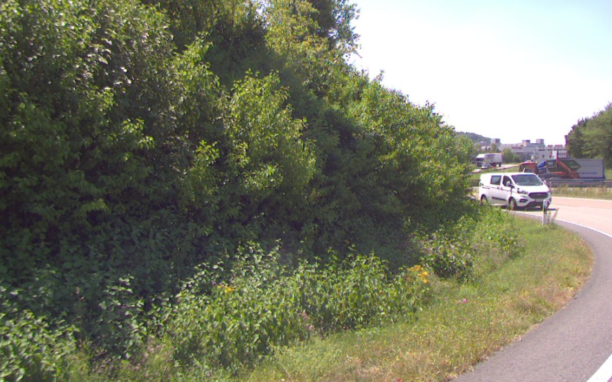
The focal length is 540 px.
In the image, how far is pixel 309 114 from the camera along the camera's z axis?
1140 centimetres

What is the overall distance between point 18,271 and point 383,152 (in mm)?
9156

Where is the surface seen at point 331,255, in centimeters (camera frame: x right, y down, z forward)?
(35, 88, 771)

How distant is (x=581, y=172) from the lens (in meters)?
67.0

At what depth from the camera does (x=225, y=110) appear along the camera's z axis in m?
8.71

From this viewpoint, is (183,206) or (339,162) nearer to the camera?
(183,206)

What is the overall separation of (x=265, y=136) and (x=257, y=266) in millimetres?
2354

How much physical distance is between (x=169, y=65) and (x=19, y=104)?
3628mm

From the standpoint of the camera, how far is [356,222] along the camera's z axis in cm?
1027

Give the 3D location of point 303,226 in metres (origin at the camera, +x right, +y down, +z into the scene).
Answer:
(-0.05, 0.58, 9.03)

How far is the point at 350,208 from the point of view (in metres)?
11.0

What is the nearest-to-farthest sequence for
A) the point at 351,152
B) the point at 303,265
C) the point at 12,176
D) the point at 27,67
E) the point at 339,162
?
the point at 12,176 < the point at 27,67 < the point at 303,265 < the point at 339,162 < the point at 351,152

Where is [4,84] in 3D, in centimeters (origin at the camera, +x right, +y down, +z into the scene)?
(-329, -112, 564)

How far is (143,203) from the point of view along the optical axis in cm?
710

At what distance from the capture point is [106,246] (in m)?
6.41

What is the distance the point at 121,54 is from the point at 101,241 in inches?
95.9

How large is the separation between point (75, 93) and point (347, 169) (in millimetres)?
6222

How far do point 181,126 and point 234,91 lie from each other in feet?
3.70

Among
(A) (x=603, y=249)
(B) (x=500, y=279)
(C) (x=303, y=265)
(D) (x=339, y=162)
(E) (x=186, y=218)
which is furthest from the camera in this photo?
(A) (x=603, y=249)

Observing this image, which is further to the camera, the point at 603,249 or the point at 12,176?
the point at 603,249

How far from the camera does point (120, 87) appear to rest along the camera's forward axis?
803 cm

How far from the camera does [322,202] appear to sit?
10257 mm

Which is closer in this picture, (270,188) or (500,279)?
(270,188)
